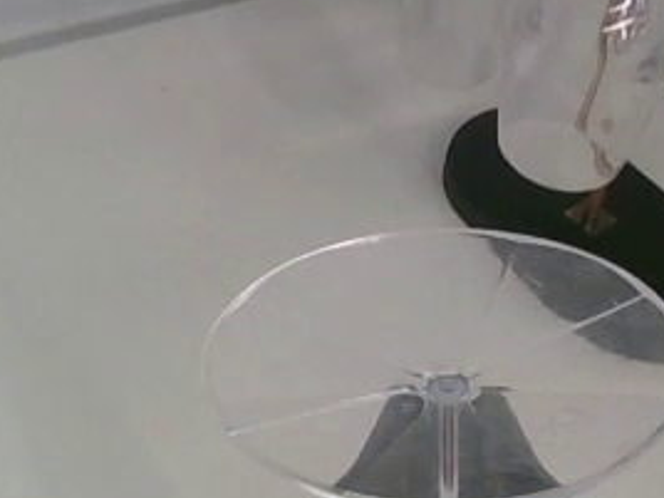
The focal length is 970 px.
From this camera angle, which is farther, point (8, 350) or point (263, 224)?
point (263, 224)

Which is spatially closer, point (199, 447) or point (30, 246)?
point (199, 447)

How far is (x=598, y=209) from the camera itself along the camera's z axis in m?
0.598

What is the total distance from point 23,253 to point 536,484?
1.714 feet

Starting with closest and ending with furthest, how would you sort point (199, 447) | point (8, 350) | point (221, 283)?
point (199, 447), point (8, 350), point (221, 283)

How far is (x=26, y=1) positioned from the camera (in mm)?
711

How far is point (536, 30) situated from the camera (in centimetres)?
38.5

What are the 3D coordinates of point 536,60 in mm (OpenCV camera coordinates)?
(84, -77, 391)

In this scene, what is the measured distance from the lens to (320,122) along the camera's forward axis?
2.206 feet

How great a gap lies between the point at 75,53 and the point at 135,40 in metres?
0.041

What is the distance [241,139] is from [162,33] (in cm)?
12.3

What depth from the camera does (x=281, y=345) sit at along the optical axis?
13.2 cm

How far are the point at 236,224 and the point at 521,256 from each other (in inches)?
18.75

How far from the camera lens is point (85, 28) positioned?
0.732 m

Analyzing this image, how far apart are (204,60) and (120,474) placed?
324 millimetres

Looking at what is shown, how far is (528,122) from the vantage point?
41.1cm

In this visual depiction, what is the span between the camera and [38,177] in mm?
626

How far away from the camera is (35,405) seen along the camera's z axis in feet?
1.709

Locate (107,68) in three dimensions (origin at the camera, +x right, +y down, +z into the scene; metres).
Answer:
(-0.151, -0.123, 0.696)

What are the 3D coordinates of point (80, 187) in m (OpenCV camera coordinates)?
(-0.152, -0.037, 0.623)

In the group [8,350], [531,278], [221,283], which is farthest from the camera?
[221,283]
